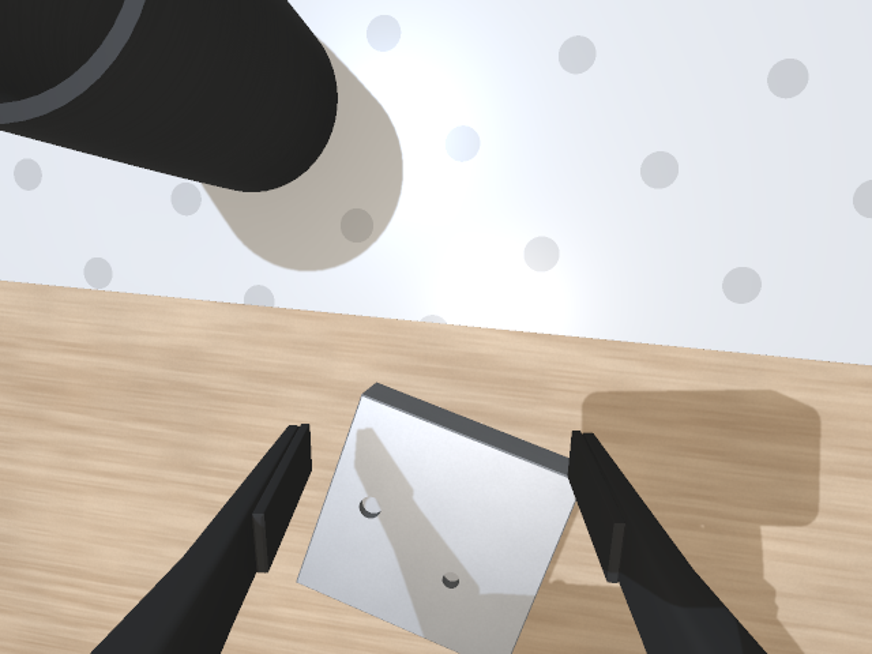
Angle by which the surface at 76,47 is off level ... 89 deg
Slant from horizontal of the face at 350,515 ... 0 deg
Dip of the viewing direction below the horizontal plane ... 80 deg
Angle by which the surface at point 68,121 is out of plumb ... 0 deg
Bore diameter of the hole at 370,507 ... 0.7 centimeters
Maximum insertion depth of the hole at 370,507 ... 0.4 centimeters
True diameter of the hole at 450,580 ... 0.5 centimeters
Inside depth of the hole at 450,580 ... 0.4 centimeters
